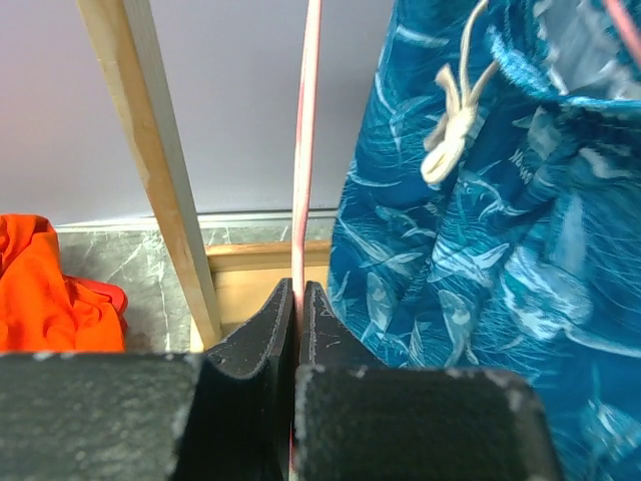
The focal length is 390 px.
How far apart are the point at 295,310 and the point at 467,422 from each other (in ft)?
0.28

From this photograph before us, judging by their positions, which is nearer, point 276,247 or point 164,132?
point 164,132

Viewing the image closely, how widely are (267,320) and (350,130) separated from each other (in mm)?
465

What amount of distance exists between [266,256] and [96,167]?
0.827 feet

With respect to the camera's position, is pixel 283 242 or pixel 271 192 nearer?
pixel 283 242

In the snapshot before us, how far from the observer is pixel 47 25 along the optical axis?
36.2 cm

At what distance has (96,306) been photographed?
1.432ft

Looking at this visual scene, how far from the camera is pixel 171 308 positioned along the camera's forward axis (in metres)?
0.53

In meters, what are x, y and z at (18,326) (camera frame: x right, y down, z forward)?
(-0.319, 0.088, 0.412)

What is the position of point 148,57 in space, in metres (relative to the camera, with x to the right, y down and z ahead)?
(-0.078, -0.085, 0.178)

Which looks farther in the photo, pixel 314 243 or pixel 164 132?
pixel 314 243

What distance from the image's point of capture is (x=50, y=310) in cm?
41.8

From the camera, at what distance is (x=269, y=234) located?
24.03 inches

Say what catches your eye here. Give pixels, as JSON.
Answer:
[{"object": "shorts", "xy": [481, 252]}, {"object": "thin pink hanger wire", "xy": [303, 150]}]

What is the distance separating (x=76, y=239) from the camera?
1.865 ft

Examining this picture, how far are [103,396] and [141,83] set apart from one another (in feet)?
0.57

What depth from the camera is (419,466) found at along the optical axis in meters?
0.03

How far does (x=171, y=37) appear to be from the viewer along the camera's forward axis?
38.9 centimetres
